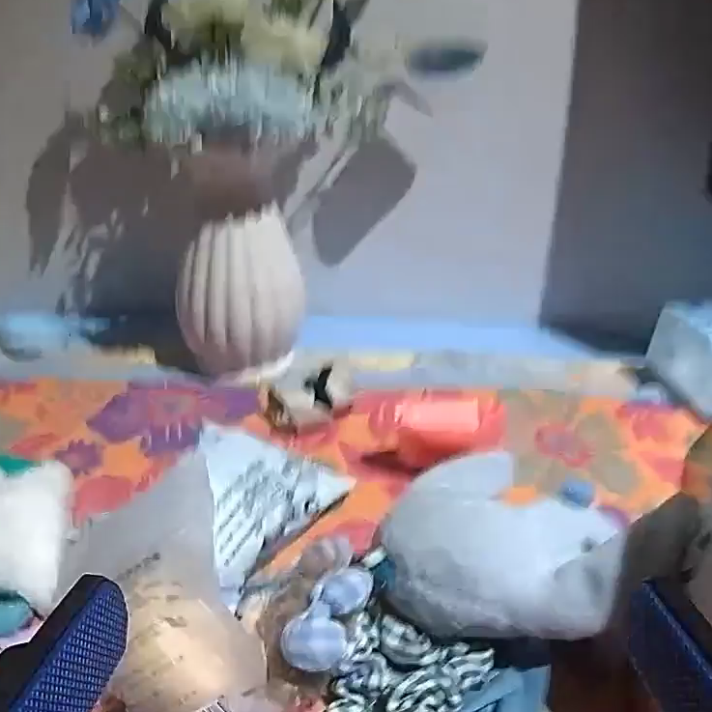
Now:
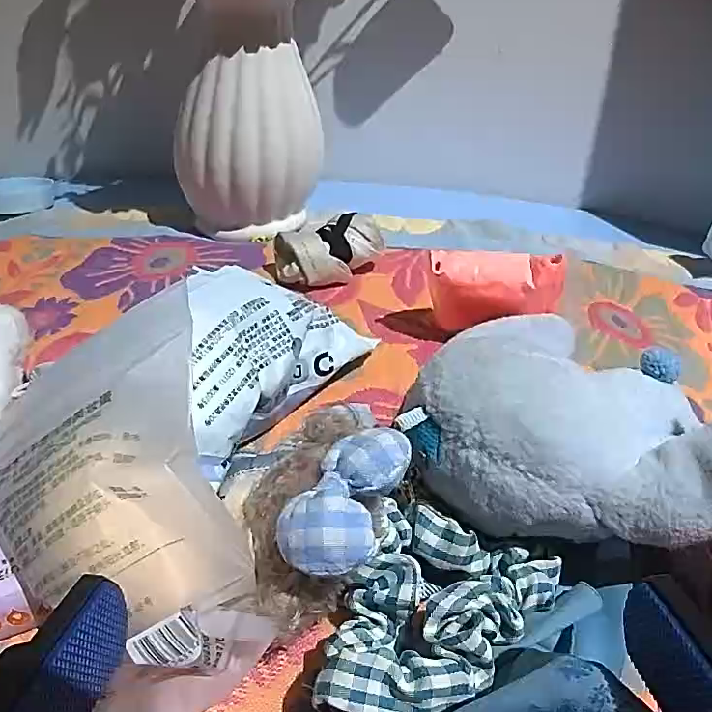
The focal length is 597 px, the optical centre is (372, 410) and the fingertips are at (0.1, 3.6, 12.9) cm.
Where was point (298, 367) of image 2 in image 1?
[291, 512]
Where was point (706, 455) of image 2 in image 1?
[595, 571]
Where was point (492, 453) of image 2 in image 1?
[430, 581]
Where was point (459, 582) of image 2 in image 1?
[412, 671]
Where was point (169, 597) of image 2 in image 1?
[208, 690]
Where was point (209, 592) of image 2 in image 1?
[235, 686]
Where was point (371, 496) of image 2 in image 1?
[346, 615]
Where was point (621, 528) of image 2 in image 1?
[530, 629]
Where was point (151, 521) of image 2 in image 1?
[192, 640]
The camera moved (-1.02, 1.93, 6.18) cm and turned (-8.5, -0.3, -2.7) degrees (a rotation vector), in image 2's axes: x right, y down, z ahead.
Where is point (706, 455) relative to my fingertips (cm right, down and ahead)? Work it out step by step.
In image 1: (595, 571)
Lens distortion: too large to triangulate
Depth ≈ 13.6 cm
Right of the camera ≈ 8.6 cm
Down from the camera ≈ 1.2 cm
From the fingertips = (right, down, depth) − fingertips = (8.6, 1.2, 13.6) − (0.1, 3.6, 12.9) = (8.5, -2.4, 0.7) cm
Between the fingers? no
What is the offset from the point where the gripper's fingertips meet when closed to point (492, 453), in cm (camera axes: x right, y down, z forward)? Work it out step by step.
In image 1: (430, 581)
Lens distortion: small
Without the rotation = (430, 581) rotated by (8.5, 0.3, 2.7) degrees = (426, 491)
Disparity in x = 426 − 492 = -66 px
Pixels from centre = 426 − 372 = 54 px
Depth = (focal length × move right − pixels from centre × move ahead) ÷ disparity = (597 × (-1.02) − 54 × 6.18) ÷ (-66) = (-608.94 − 333.72) ÷ (-66) = -942.66 ÷ (-66) = 14.3 cm
Right of the camera = (x − centre x) × depth ÷ focal length = (492 − 372) × 14.3 ÷ 597 = 2.9 cm
Down from the camera = (y − centre y) × depth ÷ focal length = (453 − 410) × 14.3 ÷ 597 = 1.0 cm
From the fingertips = (right, down, depth) − fingertips = (2.9, 1.0, 14.3) − (0.1, 3.6, 12.9) = (2.8, -2.6, 1.4) cm
Between the fingers? no
